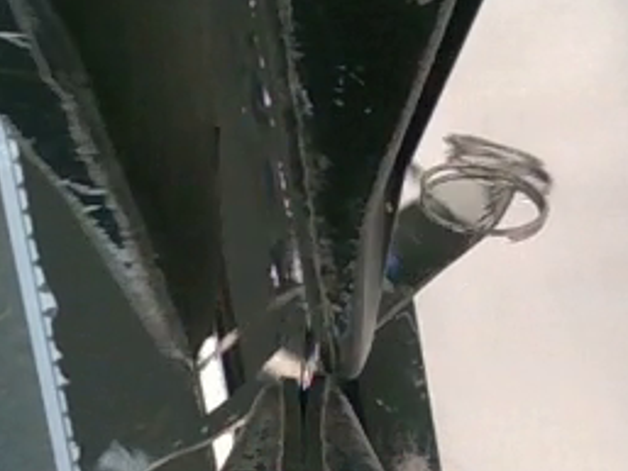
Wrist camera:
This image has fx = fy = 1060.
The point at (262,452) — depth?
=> ~11.2 centimetres
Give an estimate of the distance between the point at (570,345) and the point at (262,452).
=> ~34.4 centimetres
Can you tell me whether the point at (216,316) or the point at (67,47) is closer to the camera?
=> the point at (67,47)
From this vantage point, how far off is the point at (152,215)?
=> ~12.5 centimetres
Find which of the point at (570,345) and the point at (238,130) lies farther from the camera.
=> the point at (570,345)
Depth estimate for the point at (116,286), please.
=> ~44.5 centimetres
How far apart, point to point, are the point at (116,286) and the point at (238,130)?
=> ~30.6 centimetres
